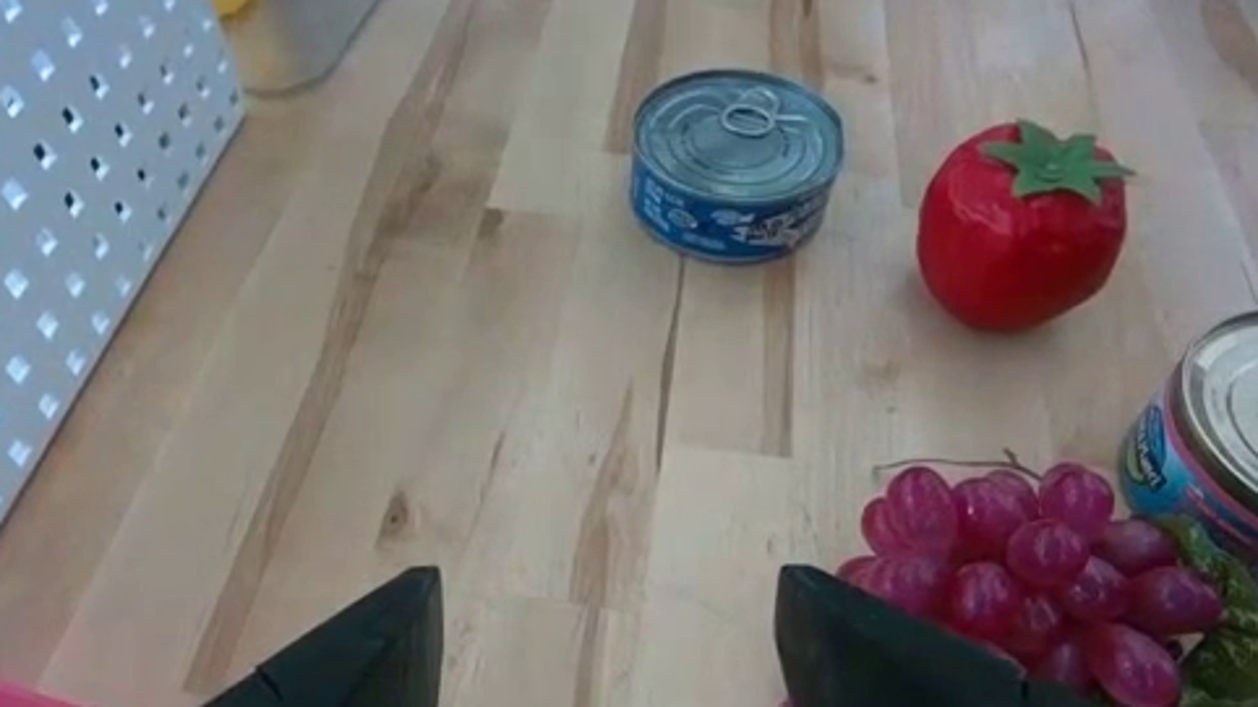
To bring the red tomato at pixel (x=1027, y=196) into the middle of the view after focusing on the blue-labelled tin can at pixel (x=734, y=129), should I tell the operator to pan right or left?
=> right
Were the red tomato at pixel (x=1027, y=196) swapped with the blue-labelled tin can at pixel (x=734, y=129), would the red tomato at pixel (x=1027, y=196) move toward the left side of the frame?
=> yes
